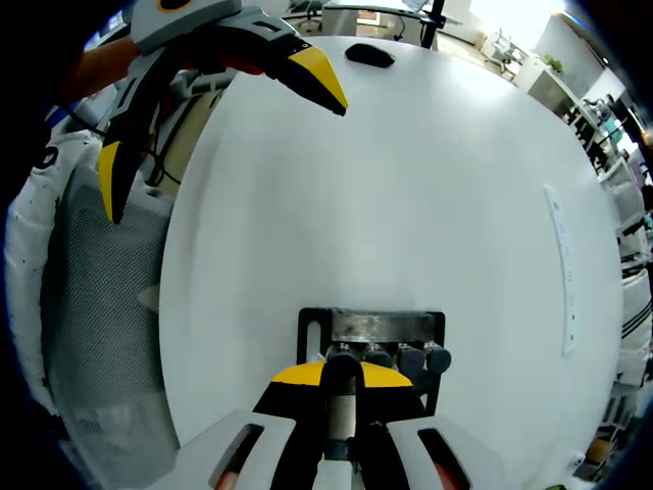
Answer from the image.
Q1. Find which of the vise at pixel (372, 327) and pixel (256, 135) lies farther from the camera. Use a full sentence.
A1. Between the vise at pixel (372, 327) and pixel (256, 135), the more distant from the lens is pixel (256, 135).

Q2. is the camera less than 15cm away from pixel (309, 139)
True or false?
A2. False

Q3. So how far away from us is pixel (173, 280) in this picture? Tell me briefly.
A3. Looking through the camera, pixel (173, 280) is about 19.2cm away.

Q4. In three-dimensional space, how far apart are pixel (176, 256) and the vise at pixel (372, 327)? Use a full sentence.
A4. A straight line from pixel (176, 256) to the vise at pixel (372, 327) would be 22.1cm long.

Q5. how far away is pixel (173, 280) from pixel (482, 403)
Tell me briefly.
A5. Measured point to point, pixel (482, 403) and pixel (173, 280) are 38.3cm apart.

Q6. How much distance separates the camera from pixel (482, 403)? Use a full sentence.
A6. Relative to the camera, pixel (482, 403) sits at a depth of 16.9cm.

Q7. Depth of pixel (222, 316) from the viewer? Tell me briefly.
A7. From the viewpoint of this photo, pixel (222, 316) is 18.7cm away.

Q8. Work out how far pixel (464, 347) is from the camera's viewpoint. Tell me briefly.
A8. The camera is separated from pixel (464, 347) by 18.5cm.

